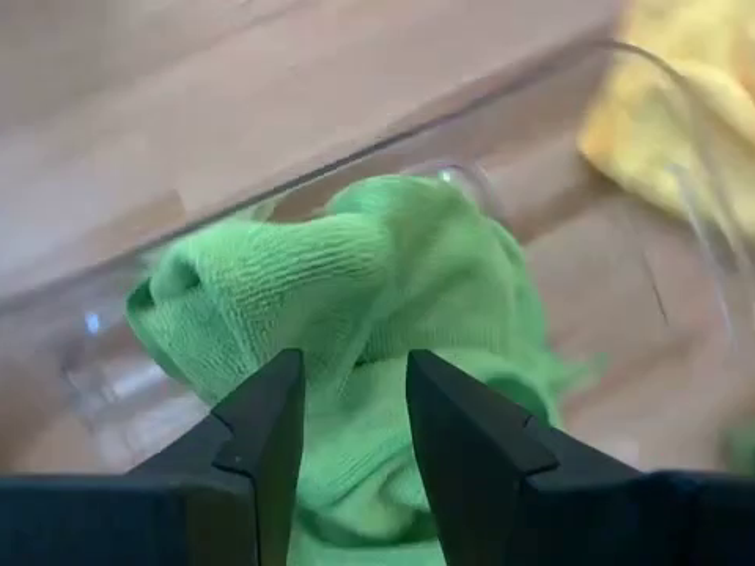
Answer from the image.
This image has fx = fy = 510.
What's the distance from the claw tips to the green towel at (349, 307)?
It measures 2.0 in.

